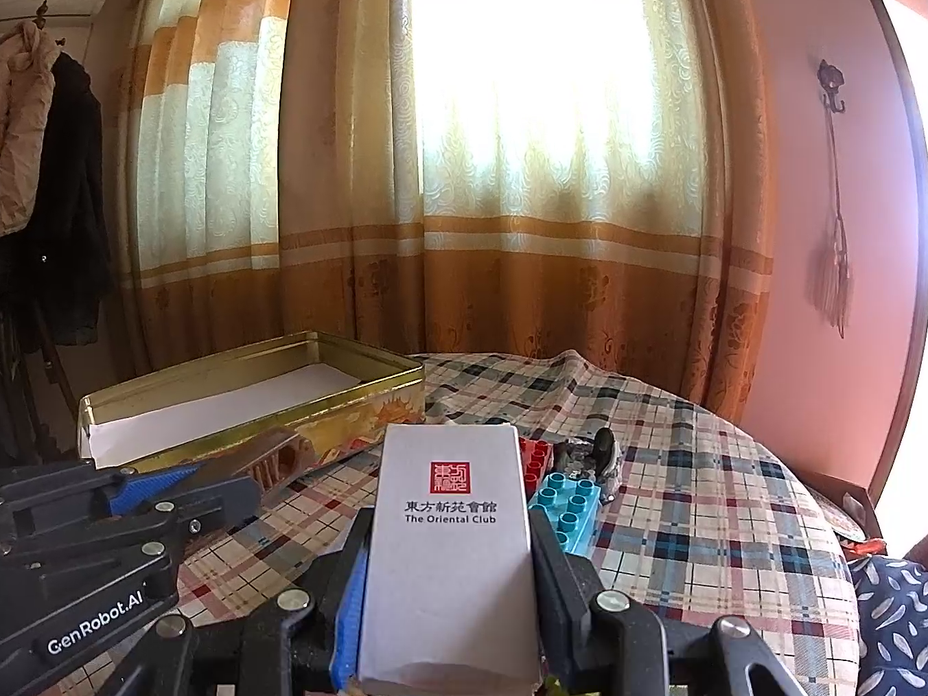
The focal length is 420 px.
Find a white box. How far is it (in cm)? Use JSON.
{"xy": [449, 543], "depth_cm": 9.9}
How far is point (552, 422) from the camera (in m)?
0.370
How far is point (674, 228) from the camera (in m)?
0.588
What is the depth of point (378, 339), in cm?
89.4
